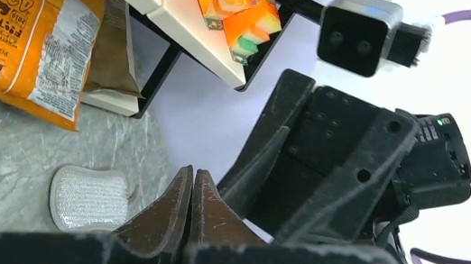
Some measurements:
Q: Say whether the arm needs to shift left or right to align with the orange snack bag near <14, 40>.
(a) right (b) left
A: (b) left
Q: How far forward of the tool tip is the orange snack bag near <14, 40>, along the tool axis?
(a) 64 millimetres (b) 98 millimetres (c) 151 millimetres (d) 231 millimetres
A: (d) 231 millimetres
